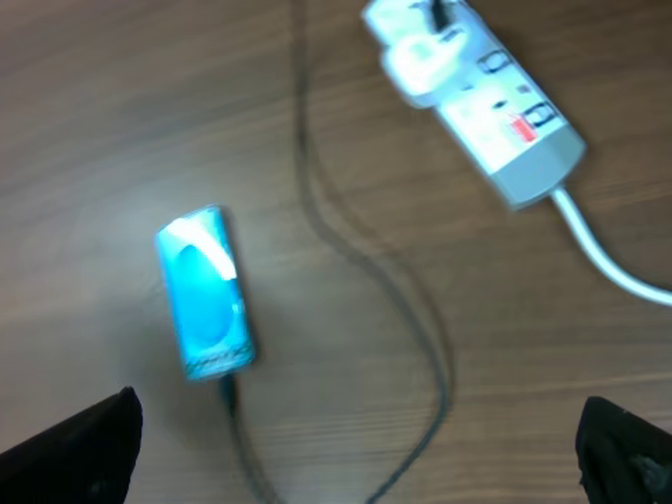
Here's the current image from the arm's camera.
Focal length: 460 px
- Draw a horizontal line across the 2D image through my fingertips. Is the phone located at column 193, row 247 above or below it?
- In the 2D image, the phone located at column 193, row 247 is above the fingertips.
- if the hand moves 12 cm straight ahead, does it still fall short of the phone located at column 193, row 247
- Yes
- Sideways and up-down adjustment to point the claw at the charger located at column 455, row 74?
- 6.7 cm to the right and 5.1 cm up, roughly.
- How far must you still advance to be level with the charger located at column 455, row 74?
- 27.8 cm more.
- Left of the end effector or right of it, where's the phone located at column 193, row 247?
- Easy: left.
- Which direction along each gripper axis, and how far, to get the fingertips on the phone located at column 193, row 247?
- The hand-frame displacement from the fingertips to the phone located at column 193, row 247 is 15.4 cm to the left, 9.9 cm down and 30.7 cm forward.
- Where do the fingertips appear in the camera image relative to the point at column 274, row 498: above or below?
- In the camera image, the fingertips are above the point at column 274, row 498.
